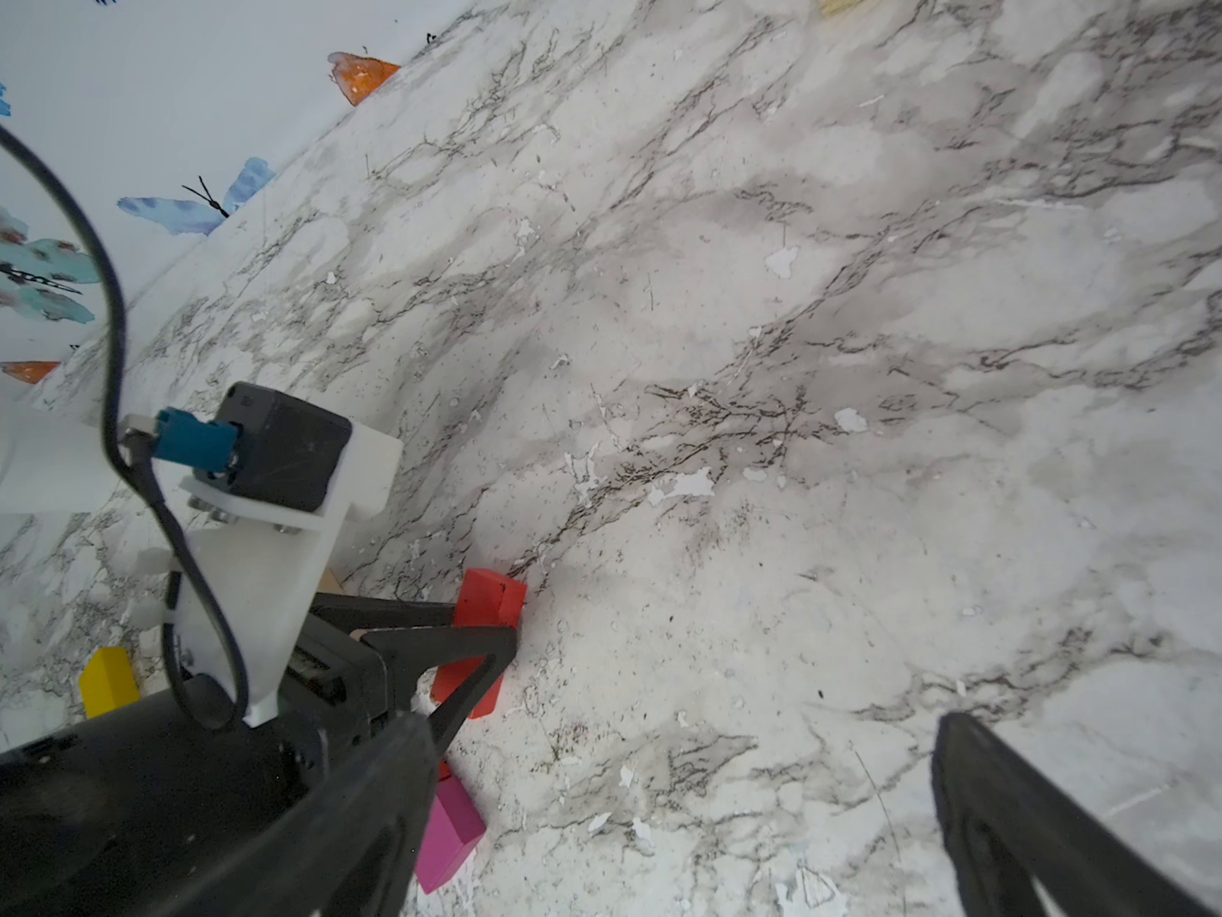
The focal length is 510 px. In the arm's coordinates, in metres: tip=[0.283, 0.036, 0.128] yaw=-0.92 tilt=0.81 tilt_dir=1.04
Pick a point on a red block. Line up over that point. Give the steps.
Red block: pixel (490, 600)
Going straight down, the gripper lands at: (788, 674)
Offset right in the image ≈ -0.135 m
Offset up in the image ≈ 0.026 m
Image right, in the arm's axes = (cos(yaw), sin(yaw)) = (cos(-0.92), sin(-0.92)) = (0.606, -0.796)
Image up, in the arm's axes = (-sin(yaw), cos(yaw)) = (0.796, 0.606)
Move = offset right * image right + offset up * image up = -0.135 * (0.606, -0.796) + 0.026 * (0.796, 0.606) = (-0.061, 0.123) m
Target = tip + move = (0.283, 0.036) + (-0.061, 0.123) = (0.222, 0.159) m
Length of the move = sqrt((-0.061)^2 + 0.123^2) = 0.137 m
Already lined up (within 0.02 m)? 0.137 >= 0.02, so no
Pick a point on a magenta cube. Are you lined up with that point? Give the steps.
Magenta cube: pixel (454, 829)
Going straight down, the gripper lands at: (788, 674)
Offset right in the image ≈ -0.151 m
Offset up in the image ≈ -0.068 m
Image right, in the arm's axes = (cos(yaw), sin(yaw)) = (cos(-0.92), sin(-0.92)) = (0.606, -0.796)
Image up, in the arm's axes = (-sin(yaw), cos(yaw)) = (0.796, 0.606)
Move = offset right * image right + offset up * image up = -0.151 * (0.606, -0.796) + (-0.068) * (0.796, 0.606) = (-0.146, 0.079) m
Target = tip + move = (0.283, 0.036) + (-0.146, 0.079) = (0.137, 0.115) m
Length of the move = sqrt((-0.146)^2 + 0.079^2) = 0.166 m
Lined up (within 0.02 m)? 0.166 >= 0.02, so no
